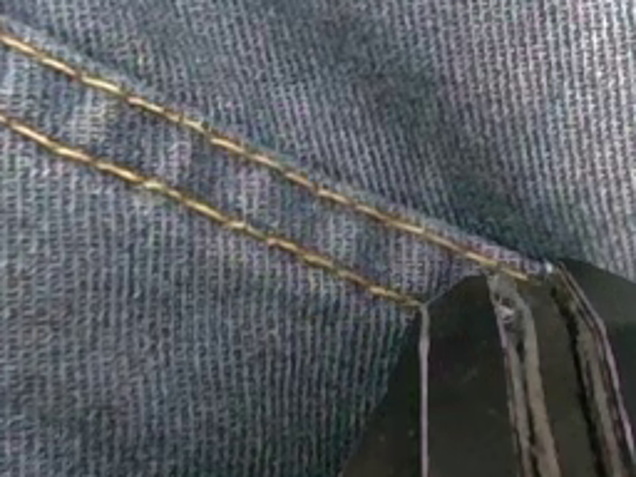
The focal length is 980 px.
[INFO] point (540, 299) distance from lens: 78 mm
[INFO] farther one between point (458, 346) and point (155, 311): point (155, 311)
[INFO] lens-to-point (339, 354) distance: 93 mm
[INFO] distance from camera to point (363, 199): 96 mm
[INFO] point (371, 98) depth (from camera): 98 mm
